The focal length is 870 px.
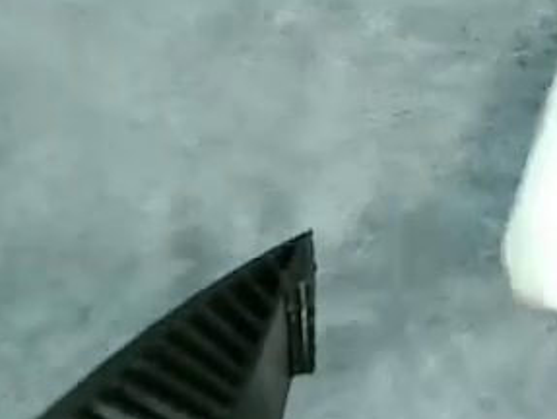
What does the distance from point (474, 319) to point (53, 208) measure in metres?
0.084

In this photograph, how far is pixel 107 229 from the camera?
0.578 feet

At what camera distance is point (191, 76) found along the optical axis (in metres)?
0.160

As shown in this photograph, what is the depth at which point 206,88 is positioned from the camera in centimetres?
16.0

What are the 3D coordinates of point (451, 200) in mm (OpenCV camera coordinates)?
(31, -1, 155)

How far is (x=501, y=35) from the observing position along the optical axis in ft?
0.467

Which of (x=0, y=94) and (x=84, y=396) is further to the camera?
(x=0, y=94)

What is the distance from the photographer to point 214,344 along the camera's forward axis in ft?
0.355

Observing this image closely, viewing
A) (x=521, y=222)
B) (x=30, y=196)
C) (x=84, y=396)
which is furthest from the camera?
(x=30, y=196)

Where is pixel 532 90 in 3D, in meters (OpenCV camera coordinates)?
(0.043, -0.020, 0.144)

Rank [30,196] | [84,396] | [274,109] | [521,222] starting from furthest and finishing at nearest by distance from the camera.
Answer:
[30,196], [274,109], [521,222], [84,396]

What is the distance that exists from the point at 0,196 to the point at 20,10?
0.038 meters

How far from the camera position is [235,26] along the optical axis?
0.507 ft

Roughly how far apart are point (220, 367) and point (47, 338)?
0.094 meters

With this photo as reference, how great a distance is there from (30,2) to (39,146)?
2.8cm

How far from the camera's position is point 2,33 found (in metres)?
0.168

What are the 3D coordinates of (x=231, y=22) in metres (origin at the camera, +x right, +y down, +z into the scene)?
(-0.008, -0.033, 0.155)

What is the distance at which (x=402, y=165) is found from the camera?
0.509 feet

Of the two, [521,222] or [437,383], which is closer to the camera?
[521,222]

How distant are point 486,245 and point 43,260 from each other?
88 millimetres

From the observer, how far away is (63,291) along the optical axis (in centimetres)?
18.4
